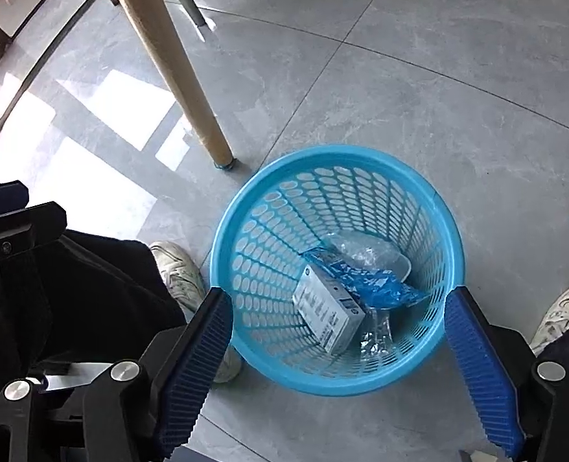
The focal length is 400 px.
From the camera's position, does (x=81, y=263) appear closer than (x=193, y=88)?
Yes

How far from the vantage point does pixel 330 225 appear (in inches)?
24.11

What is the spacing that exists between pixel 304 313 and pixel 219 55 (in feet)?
2.09

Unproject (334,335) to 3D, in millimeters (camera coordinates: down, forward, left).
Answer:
(142, 526, -64)

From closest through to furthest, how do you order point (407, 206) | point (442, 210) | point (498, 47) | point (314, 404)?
point (442, 210) → point (407, 206) → point (314, 404) → point (498, 47)

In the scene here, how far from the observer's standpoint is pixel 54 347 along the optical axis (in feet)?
1.14

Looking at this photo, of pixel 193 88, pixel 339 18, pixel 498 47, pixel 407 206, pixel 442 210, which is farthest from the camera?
pixel 339 18

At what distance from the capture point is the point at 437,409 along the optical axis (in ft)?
1.81

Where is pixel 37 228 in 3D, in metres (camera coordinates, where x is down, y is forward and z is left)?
(0.001, 0.158, 0.114)

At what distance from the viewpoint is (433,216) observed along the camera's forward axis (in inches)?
15.65

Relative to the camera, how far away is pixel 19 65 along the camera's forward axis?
3.844 ft

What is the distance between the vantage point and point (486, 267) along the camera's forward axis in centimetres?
58.9

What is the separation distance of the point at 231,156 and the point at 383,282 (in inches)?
15.71

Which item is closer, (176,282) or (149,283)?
(149,283)

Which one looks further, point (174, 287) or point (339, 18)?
point (339, 18)

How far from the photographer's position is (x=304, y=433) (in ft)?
1.97

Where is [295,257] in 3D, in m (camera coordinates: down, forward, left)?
(0.041, 0.620, -0.017)

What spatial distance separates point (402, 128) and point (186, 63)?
409mm

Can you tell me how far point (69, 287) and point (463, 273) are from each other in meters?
0.40

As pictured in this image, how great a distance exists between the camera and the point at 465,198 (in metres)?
0.63

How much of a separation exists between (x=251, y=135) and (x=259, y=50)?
227 mm

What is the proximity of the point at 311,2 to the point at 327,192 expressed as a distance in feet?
1.97

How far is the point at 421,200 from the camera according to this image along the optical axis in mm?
410
